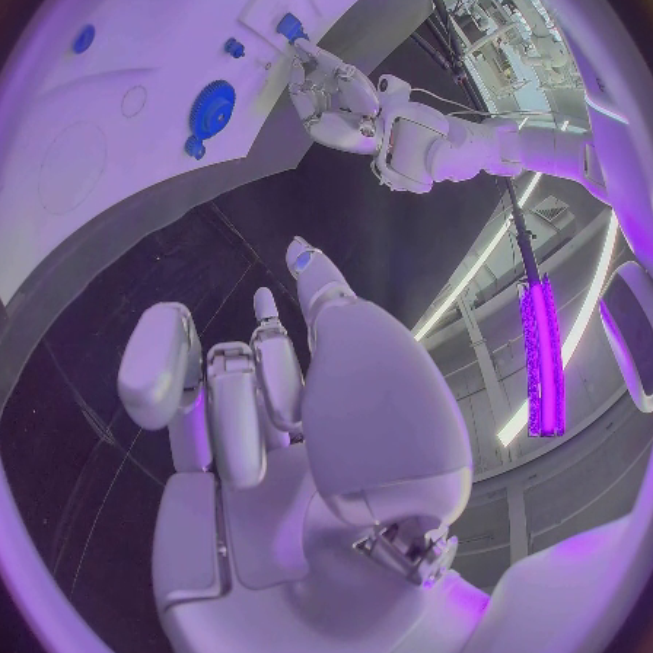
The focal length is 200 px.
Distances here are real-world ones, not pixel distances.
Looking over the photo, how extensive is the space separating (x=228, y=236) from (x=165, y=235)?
0.820 feet

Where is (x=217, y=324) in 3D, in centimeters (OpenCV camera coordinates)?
(-43.2, -0.6, 71.4)

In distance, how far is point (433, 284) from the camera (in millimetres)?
1278

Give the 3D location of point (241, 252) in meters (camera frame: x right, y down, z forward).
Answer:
(-0.347, -0.241, 0.738)

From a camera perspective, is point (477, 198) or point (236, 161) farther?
point (477, 198)

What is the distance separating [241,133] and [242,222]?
20.65 inches

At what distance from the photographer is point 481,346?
2039 mm

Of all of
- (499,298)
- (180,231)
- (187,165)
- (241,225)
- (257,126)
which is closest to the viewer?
(187,165)

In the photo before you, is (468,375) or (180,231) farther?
(468,375)

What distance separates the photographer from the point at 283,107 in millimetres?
278

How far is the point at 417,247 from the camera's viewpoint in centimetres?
113.9

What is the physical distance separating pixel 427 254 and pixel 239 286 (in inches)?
44.68

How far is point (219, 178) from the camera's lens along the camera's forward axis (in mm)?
292

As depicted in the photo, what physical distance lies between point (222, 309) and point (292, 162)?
520 millimetres

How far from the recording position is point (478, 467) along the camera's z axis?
1745 mm

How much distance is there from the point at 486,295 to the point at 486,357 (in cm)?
100.2

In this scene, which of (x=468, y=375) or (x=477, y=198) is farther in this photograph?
(x=468, y=375)

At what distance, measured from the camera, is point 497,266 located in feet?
7.410

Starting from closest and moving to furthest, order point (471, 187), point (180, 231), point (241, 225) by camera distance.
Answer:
point (180, 231)
point (241, 225)
point (471, 187)

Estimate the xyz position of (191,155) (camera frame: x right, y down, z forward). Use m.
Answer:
(-0.158, -0.162, 0.165)

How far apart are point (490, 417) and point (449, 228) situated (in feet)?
6.832

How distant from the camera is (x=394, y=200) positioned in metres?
0.984

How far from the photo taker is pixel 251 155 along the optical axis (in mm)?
331
